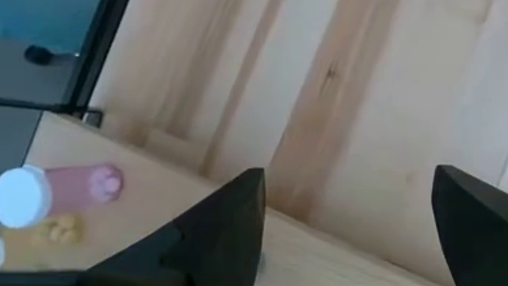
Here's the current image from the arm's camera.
Let me know the depth of the pink bottle. I need it in millimetres. Around 189 mm.
sideways offset the pink bottle vs gripper
I need it in millimetres. Left 134 mm.
I'd like to know the vertical offset, gripper frame, from my fingers' line to the pink bottle. I need it in millimetres. Down 45 mm.
